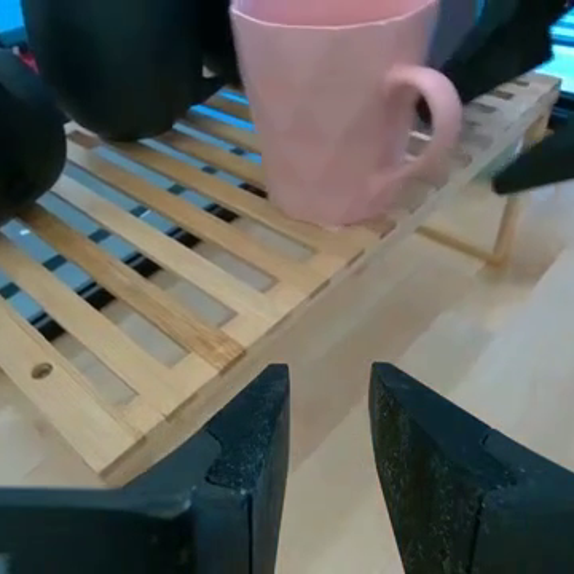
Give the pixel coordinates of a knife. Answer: Not in frame.
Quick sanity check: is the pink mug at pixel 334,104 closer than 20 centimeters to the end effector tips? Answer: Yes.
